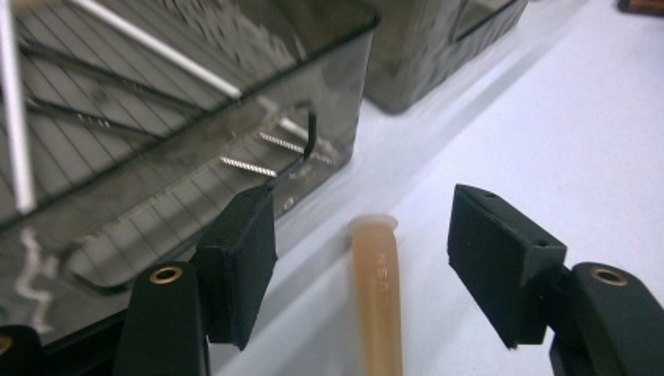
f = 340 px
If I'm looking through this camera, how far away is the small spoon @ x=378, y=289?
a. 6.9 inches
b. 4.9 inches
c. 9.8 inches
b
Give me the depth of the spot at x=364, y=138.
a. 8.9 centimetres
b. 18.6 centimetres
b
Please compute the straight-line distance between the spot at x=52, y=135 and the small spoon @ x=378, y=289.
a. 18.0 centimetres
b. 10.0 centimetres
a
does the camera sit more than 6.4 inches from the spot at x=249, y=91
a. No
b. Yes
a
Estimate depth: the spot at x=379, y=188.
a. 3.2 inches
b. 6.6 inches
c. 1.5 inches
b
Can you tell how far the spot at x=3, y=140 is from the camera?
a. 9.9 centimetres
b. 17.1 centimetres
b
